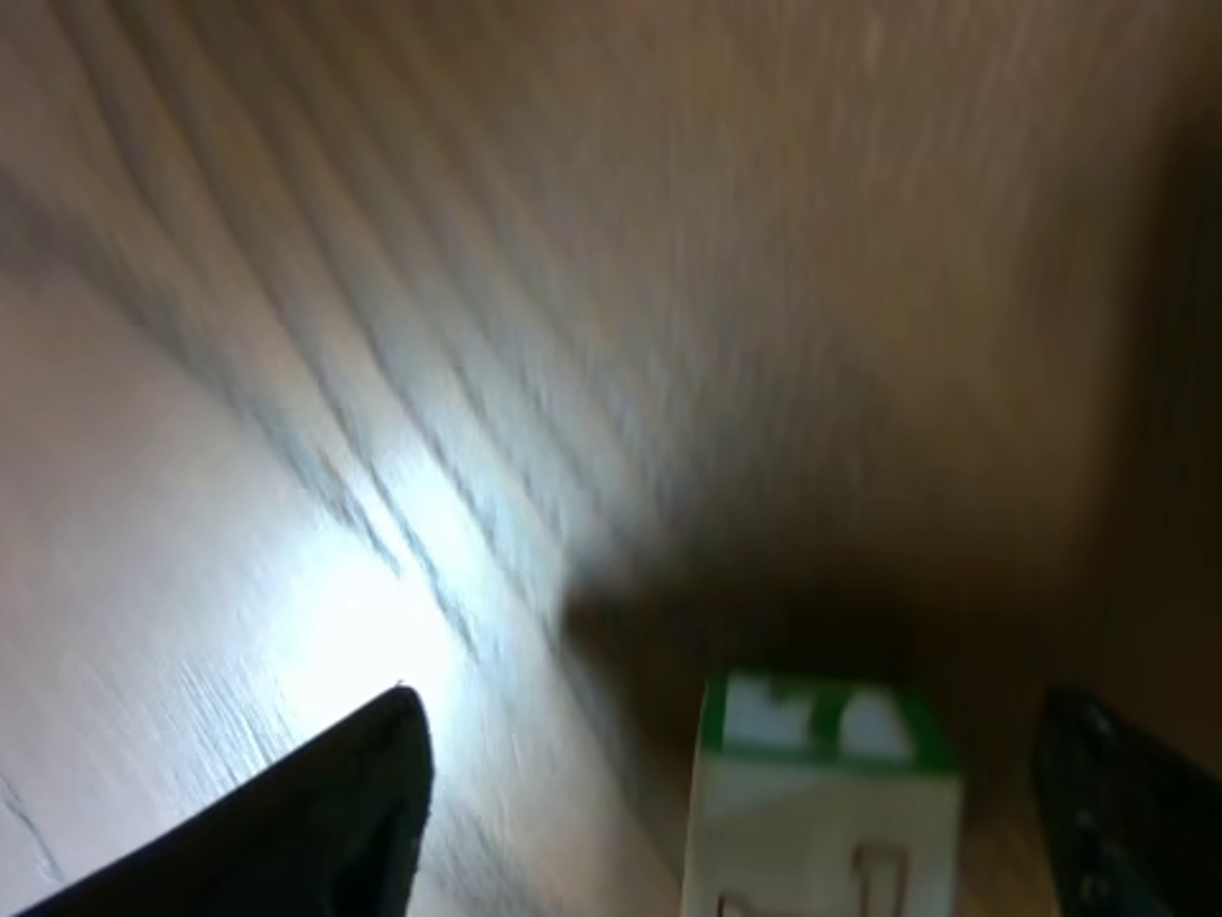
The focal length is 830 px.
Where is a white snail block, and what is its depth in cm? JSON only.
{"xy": [823, 778], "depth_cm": 8.9}
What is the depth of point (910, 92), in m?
0.112
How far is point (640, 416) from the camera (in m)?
0.117
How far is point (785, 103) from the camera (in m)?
0.113
